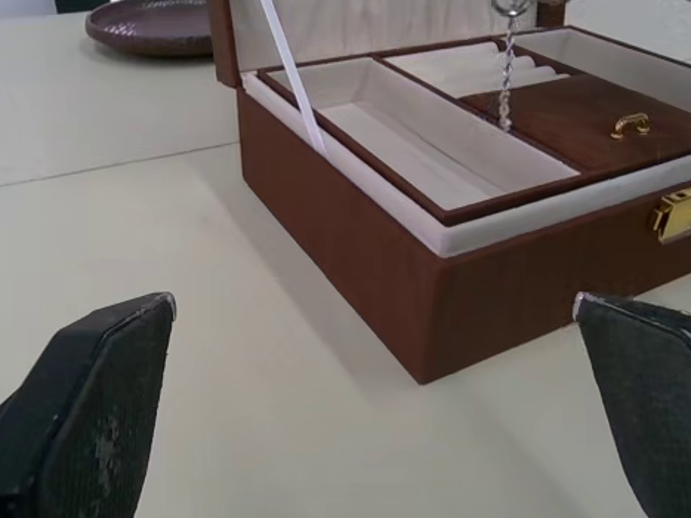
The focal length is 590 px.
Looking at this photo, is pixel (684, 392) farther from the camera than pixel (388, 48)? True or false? false
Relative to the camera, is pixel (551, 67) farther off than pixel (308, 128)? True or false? true
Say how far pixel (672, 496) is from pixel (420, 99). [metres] 0.226 m
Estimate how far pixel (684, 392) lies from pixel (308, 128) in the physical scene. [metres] 0.180 m
